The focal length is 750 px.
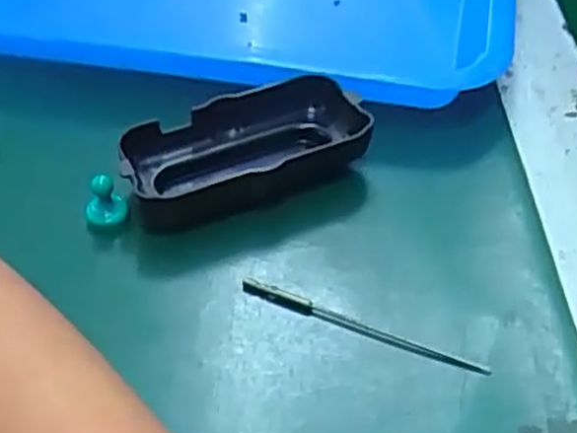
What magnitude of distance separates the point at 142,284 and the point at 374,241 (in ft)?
0.329

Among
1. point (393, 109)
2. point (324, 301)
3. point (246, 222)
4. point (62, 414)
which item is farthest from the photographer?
point (393, 109)

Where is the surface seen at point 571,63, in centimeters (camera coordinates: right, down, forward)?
(15.0, -8.1, 42.1)

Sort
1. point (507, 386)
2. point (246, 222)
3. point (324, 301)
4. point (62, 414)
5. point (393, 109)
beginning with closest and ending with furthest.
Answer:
point (62, 414)
point (507, 386)
point (324, 301)
point (246, 222)
point (393, 109)

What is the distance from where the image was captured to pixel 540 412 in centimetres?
26.0

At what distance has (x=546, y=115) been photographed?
0.390 meters

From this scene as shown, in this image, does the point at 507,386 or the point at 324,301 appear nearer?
the point at 507,386

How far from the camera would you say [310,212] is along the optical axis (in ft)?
1.109

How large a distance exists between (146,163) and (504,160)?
0.164m

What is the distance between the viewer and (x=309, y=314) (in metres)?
0.298

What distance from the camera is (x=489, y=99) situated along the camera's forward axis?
375 millimetres

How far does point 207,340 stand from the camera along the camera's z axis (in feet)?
0.938

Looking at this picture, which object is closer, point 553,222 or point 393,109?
point 553,222

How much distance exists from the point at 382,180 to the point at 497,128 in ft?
0.212

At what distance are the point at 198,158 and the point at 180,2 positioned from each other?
0.280 meters

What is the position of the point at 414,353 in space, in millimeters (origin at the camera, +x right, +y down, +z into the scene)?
(47, 51, 283)

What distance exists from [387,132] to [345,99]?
0.102 feet

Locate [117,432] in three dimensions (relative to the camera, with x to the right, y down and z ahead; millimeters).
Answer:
(-47, 59, 201)

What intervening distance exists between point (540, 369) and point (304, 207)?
0.397 ft

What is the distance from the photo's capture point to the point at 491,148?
0.363 meters

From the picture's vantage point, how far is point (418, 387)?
0.893 ft

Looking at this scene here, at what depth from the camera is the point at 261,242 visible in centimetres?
32.6
